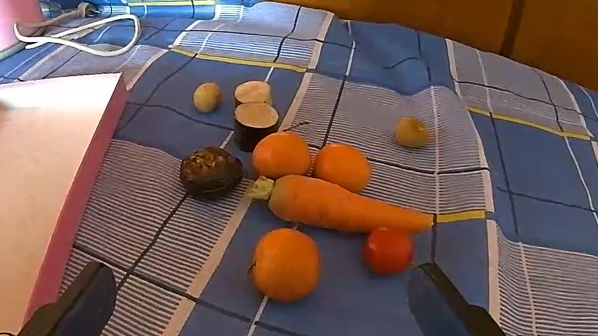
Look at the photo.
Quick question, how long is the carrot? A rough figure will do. Approx. 5 inches
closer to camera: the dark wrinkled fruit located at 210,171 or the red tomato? The red tomato
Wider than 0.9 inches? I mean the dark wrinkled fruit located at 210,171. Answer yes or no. Yes
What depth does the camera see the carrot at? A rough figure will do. Approx. 9 inches
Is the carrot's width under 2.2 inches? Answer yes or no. Yes
